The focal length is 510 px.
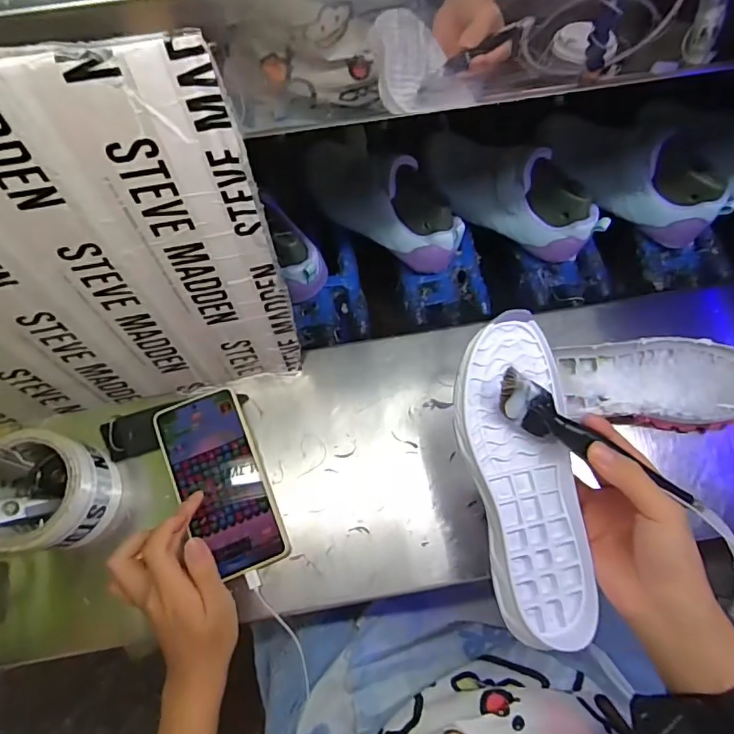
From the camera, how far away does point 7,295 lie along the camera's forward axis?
35.0 cm

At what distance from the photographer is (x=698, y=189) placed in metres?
0.534

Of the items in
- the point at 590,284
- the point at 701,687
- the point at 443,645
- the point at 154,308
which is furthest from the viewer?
the point at 590,284

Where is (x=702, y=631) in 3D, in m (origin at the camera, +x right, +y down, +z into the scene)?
(0.203, 0.160, 0.311)

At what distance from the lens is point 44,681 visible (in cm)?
107.1

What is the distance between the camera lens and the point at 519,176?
21.11 inches

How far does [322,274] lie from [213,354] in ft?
0.538

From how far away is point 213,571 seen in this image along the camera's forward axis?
40.6 centimetres

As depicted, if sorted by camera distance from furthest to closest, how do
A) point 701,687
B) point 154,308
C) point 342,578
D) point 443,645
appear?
point 443,645
point 342,578
point 154,308
point 701,687

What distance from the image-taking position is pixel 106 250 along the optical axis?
1.079 feet

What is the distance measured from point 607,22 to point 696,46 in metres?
0.133

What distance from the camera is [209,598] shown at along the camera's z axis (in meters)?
0.399

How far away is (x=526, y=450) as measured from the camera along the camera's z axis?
1.219 ft

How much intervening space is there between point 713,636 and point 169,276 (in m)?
0.418

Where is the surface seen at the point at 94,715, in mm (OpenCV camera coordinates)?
(-564, 721, 1067)

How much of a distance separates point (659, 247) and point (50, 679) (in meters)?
1.358

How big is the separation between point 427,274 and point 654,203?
0.257m

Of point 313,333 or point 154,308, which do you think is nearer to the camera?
point 154,308

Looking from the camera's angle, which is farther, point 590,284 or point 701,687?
point 590,284

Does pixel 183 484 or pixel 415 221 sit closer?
pixel 183 484

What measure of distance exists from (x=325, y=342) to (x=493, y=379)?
0.240m

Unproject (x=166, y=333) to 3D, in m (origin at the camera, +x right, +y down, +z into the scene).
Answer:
(-0.164, -0.027, 0.421)

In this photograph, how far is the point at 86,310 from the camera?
14.93 inches
